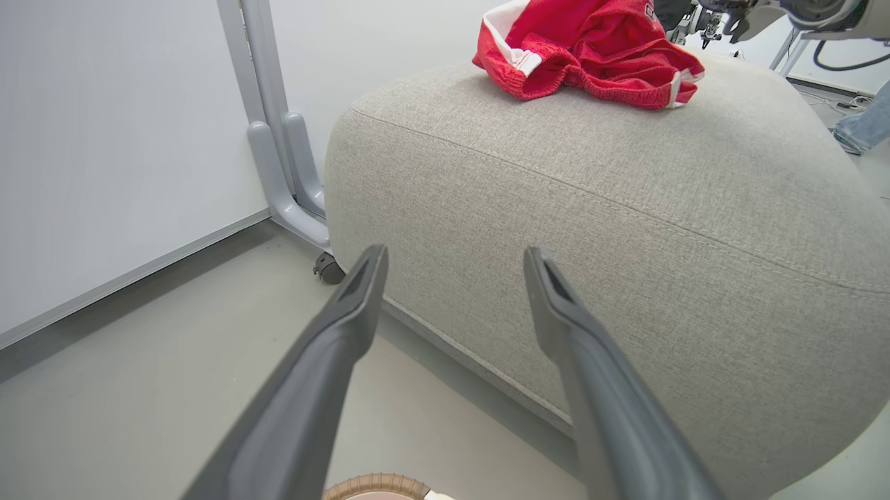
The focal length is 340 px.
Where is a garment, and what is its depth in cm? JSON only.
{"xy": [585, 44], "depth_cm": 34.0}
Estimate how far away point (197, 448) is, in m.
0.382
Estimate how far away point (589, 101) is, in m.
0.328
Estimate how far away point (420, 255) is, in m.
0.347
